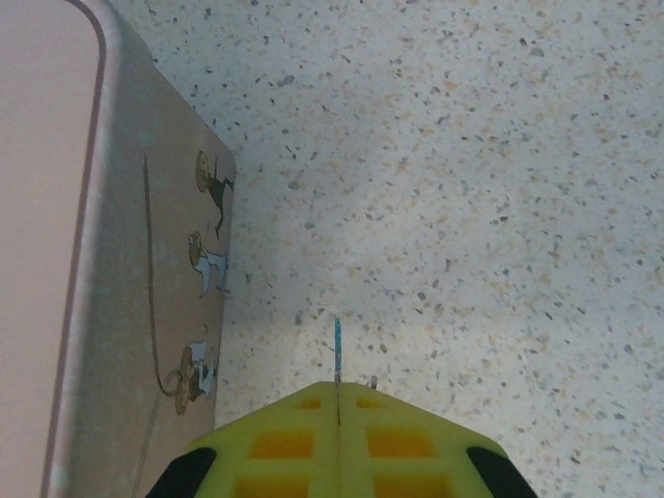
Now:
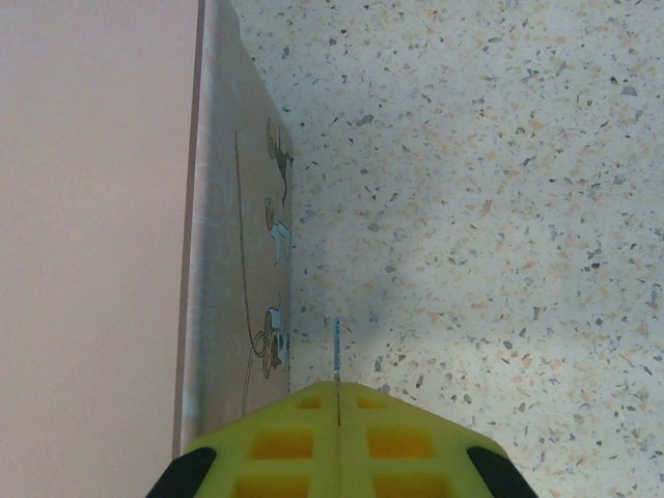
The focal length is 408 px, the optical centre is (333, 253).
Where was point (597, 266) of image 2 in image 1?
[504, 219]
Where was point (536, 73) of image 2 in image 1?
[451, 34]
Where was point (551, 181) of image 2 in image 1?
[463, 138]
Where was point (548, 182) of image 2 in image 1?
[461, 139]
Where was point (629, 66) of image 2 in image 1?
[537, 28]
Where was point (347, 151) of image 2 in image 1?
[268, 112]
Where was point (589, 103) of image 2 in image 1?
[500, 63]
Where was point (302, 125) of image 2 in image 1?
[224, 86]
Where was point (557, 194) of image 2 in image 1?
[469, 151]
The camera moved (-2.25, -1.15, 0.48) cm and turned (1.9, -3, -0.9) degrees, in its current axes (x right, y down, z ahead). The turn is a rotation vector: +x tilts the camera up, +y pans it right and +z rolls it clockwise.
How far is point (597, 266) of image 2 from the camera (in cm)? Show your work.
In image 1: (504, 219)
Lens distortion: small
With the camera's turn undone = (504, 219) rotated by (-1.9, 3, 0.9) degrees = (530, 235)
Disparity in x = 530 − 597 = -67 px
Pixels from centre = 530 − 333 = 197 px
Depth = (focal length × move right − pixels from centre × move ahead) ÷ disparity = (408 × (-2.25) − 197 × 0.48) ÷ (-67) = (-918 − 94.56) ÷ (-67) = -1012.56 ÷ (-67) = 15.1 cm
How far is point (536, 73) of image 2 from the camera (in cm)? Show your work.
In image 1: (451, 34)
Lens distortion: small
With the camera's turn undone = (451, 34) rotated by (-1.9, 3, 0.9) degrees = (476, 50)
Disparity in x = 476 − 536 = -60 px
Pixels from centre = 476 − 333 = 143 px
Depth = (focal length × move right − pixels from centre × move ahead) ÷ disparity = (408 × (-2.25) − 143 × 0.48) ÷ (-60) = (-918 − 68.64) ÷ (-60) = -986.64 ÷ (-60) = 16.4 cm
